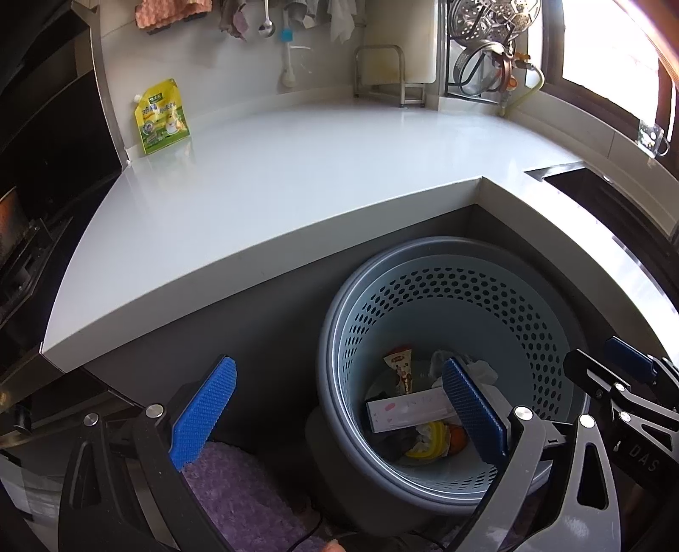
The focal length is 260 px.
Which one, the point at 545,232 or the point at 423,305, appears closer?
the point at 545,232

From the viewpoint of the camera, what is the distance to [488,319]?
0.31 m

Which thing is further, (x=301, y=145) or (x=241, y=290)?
(x=301, y=145)

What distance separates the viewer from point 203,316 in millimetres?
191

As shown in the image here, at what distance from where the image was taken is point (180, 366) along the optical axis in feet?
0.69

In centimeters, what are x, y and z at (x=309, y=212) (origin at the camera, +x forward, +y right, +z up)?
(19.4, -2.3, 5.5)

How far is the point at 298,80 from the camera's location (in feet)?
1.79

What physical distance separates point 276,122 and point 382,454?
61.2 cm

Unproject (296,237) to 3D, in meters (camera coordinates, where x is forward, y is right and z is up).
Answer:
(0.185, -0.031, 0.034)

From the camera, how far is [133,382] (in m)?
0.19

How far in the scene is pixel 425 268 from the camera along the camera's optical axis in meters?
0.28

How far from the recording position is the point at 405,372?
35.7cm

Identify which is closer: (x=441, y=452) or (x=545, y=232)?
(x=545, y=232)

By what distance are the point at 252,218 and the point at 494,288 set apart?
27.8 cm

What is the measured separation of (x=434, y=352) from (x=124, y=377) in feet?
1.34

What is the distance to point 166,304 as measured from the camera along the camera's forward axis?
0.16 metres

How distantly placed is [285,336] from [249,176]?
176mm
